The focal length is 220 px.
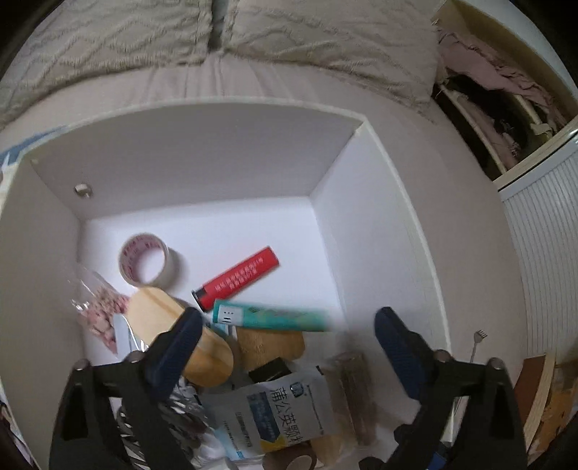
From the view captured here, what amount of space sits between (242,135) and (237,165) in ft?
0.106

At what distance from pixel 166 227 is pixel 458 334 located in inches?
17.20

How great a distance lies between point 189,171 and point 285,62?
0.432m

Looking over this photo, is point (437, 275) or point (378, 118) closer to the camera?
point (437, 275)

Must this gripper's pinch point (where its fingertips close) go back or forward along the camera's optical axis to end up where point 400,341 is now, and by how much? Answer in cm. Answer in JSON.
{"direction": "back", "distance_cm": 5.1}

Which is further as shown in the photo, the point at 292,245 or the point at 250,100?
the point at 292,245

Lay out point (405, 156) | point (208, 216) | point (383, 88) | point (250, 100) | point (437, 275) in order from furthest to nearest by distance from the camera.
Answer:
1. point (383, 88)
2. point (405, 156)
3. point (437, 275)
4. point (208, 216)
5. point (250, 100)

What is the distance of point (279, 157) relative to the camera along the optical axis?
16.5cm

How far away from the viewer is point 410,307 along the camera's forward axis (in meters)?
0.122

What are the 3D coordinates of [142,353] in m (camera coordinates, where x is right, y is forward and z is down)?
(-0.057, 0.067, 0.042)

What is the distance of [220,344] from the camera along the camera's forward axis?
136 mm

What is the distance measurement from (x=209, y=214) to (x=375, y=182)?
0.148 m

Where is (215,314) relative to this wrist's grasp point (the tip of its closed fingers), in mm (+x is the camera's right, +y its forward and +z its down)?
(-55, 30, 17)

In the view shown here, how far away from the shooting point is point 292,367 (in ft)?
0.510

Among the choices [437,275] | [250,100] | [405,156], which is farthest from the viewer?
[405,156]

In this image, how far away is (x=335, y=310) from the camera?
206 mm

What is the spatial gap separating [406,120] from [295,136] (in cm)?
50.2

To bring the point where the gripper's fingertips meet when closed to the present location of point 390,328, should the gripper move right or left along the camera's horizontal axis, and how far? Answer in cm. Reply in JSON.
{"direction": "right", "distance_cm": 4.8}

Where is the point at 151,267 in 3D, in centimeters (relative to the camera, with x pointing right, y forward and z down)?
(-11.5, 16.3, 1.6)

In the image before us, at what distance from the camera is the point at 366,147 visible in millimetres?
139

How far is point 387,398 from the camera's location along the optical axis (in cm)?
14.1

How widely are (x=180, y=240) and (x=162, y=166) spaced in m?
0.071

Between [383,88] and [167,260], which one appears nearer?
[167,260]

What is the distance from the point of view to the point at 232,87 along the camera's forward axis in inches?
11.79

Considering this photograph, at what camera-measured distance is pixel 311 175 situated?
0.651 ft

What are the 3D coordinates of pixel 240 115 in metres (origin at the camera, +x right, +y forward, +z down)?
(-0.029, 0.117, -0.082)

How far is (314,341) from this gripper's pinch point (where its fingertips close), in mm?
82
